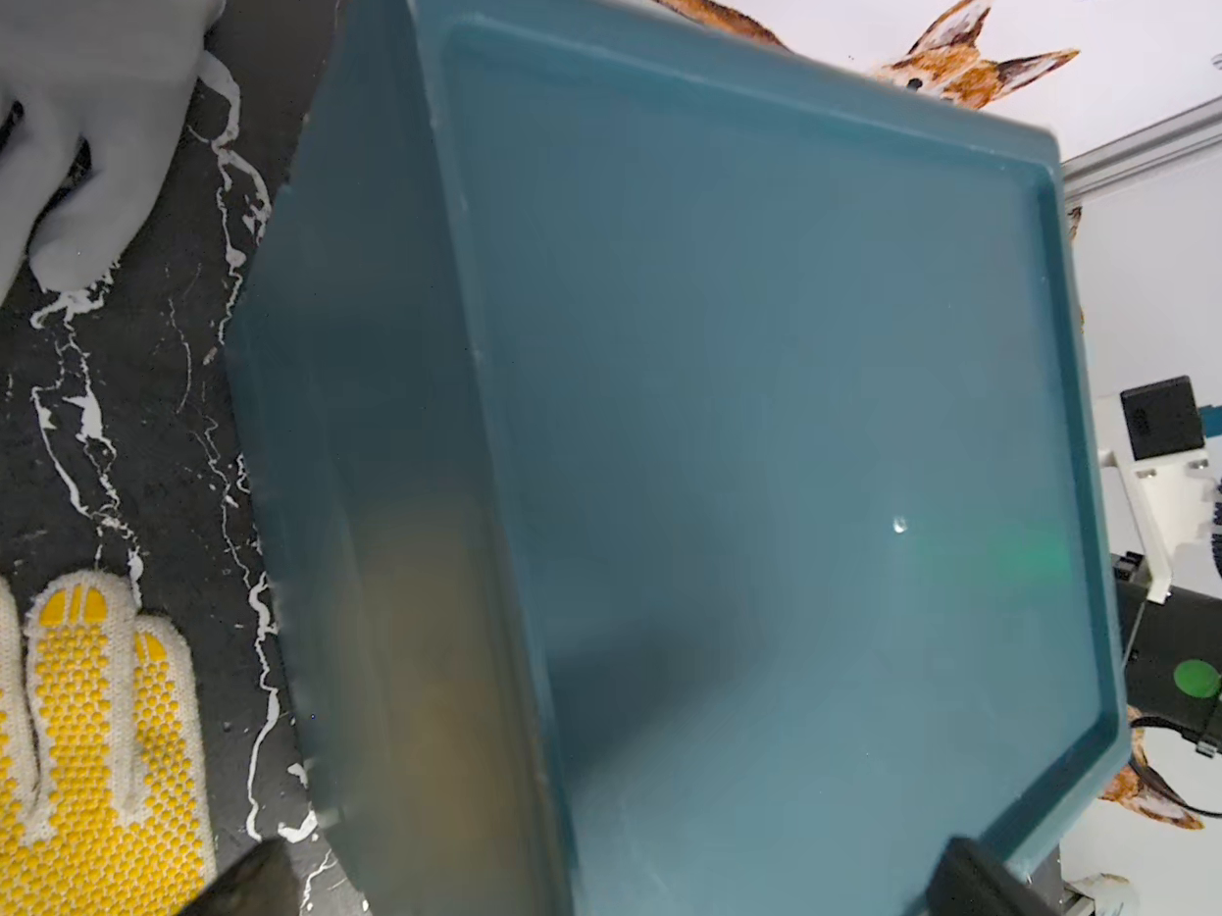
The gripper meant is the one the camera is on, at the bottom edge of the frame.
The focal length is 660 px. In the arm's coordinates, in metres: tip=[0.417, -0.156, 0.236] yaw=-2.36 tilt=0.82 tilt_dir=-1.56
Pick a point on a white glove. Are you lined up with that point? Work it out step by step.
White glove: pixel (49, 19)
Going straight down, the gripper lands at: (620, 874)
Offset right in the image ≈ -0.088 m
Offset up in the image ≈ 0.212 m
Image right, in the arm's axes = (cos(yaw), sin(yaw)) = (cos(-2.36), sin(-2.36)) = (-0.710, -0.704)
Image up, in the arm's axes = (-sin(yaw), cos(yaw)) = (0.704, -0.710)
Move = offset right * image right + offset up * image up = -0.088 * (-0.710, -0.704) + 0.212 * (0.704, -0.710) = (0.212, -0.089) m
Target = tip + move = (0.417, -0.156) + (0.212, -0.089) = (0.629, -0.245) m
Length of the move = sqrt(0.212^2 + (-0.089)^2) = 0.230 m
Lined up (within 0.02 m)? 0.230 >= 0.02, so no
